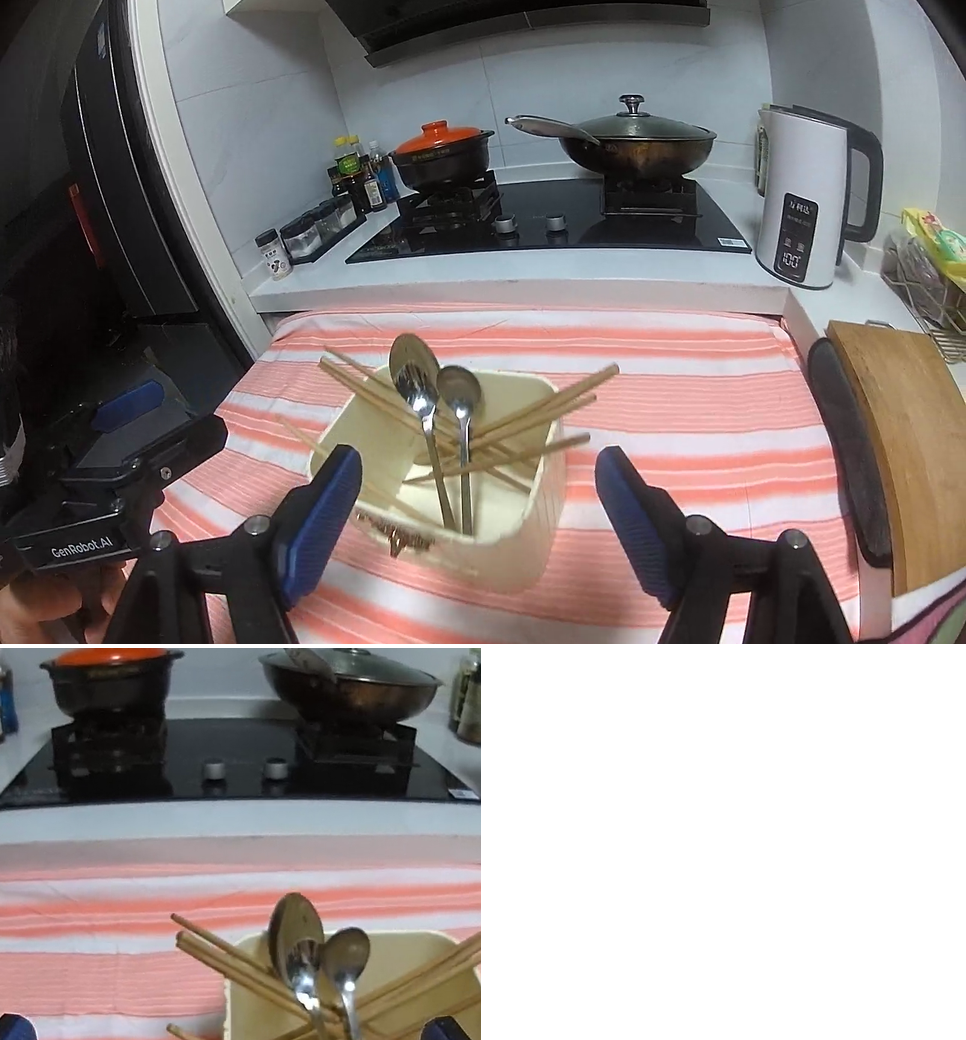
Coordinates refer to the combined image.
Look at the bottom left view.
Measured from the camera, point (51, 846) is 528 mm away.
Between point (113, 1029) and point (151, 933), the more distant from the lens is point (151, 933).
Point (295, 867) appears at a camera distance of 564 mm.
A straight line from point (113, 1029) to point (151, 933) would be 130 mm long.
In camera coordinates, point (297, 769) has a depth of 737 mm.
